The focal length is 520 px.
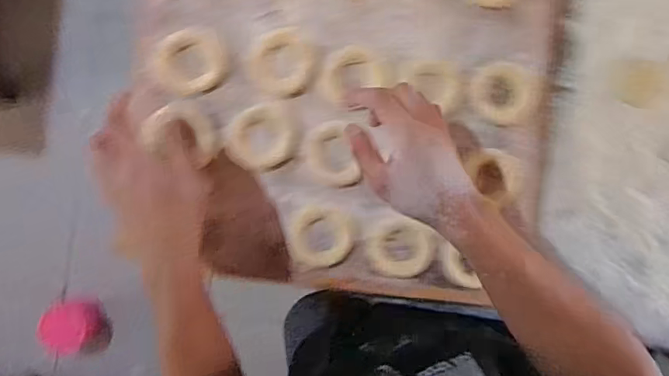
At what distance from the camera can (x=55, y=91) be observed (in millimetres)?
1619

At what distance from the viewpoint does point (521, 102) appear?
0.559 metres

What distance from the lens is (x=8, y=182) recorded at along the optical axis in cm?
149.6

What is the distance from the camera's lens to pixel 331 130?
53.5 cm

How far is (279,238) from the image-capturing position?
0.557 meters

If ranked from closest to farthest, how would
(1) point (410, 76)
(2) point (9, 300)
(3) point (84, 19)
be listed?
(1) point (410, 76), (2) point (9, 300), (3) point (84, 19)

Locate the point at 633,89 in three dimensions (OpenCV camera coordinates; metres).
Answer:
(0.334, -0.110, 0.578)

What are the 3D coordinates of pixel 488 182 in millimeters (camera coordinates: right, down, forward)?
(163, -6, 547)

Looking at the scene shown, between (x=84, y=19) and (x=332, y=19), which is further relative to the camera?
(x=84, y=19)

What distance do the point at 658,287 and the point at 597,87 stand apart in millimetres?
235

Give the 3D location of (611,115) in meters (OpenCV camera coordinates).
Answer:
(0.310, -0.081, 0.577)

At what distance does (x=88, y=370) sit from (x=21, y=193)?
0.545 meters

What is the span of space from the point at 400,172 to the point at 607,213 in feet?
0.968

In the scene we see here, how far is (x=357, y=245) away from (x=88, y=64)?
4.974 feet

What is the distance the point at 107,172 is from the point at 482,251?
0.330 meters

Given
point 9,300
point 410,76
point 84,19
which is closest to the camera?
point 410,76

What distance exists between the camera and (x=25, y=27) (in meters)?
1.538

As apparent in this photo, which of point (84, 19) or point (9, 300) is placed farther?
point (84, 19)

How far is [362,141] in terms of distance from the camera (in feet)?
1.478

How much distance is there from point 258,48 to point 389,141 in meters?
0.197

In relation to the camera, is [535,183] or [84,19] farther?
[84,19]

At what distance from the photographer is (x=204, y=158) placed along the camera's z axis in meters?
0.524

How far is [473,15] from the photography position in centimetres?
54.3
